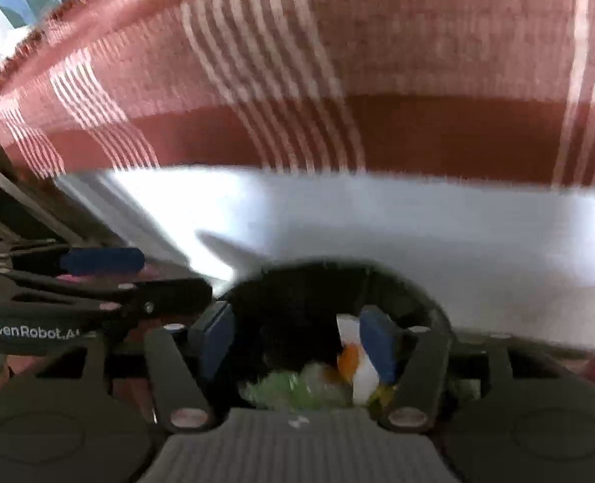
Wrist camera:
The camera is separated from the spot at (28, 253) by 18.5 centimetres.
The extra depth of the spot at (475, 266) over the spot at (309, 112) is 18.3 centimetres.
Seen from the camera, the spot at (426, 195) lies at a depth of 32.5 centimetres.
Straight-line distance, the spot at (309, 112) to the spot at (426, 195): 16.4 centimetres.
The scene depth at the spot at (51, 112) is 32.1 centimetres.
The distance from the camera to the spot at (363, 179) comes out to 34.3 centimetres.
